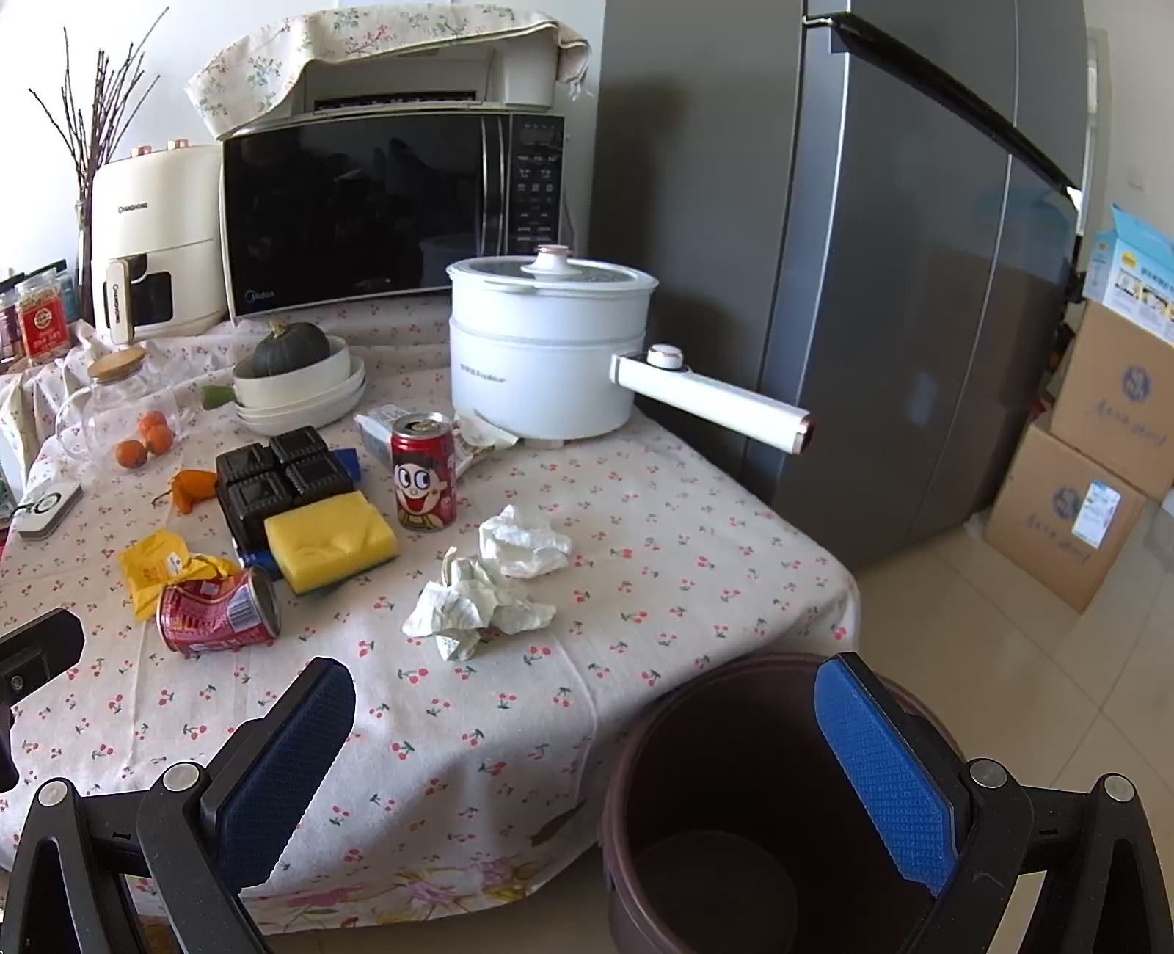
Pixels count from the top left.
Suppose the white tissue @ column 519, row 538 is moved to where the yellow sponge now sits. Which way does it go in the image, left or right?
Answer:
left
A tool is carried from the yellow sponge straight over to the white tissue. Does it head left or right in the picture?
Answer:
right
